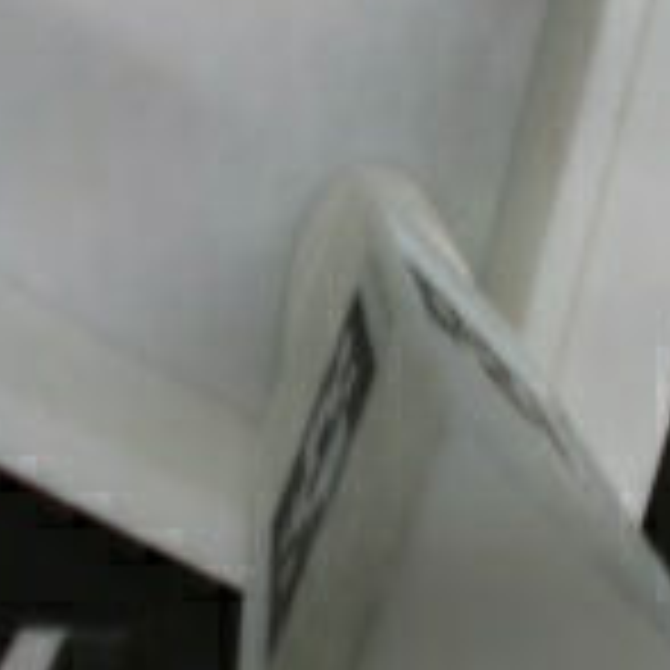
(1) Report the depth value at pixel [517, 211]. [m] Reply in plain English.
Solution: Along the camera's viewing axis, pixel [517, 211] is 0.127 metres out.
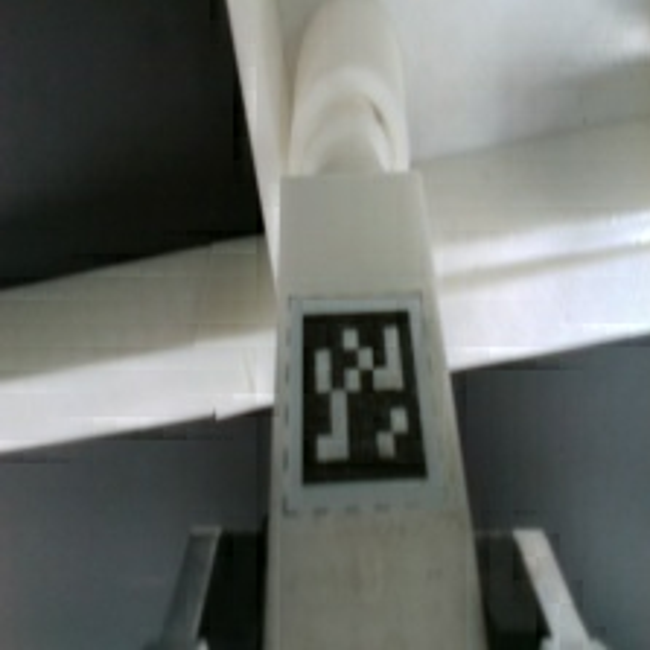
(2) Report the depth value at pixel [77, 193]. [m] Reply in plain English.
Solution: Along the camera's viewing axis, pixel [77, 193] is 0.166 metres out.
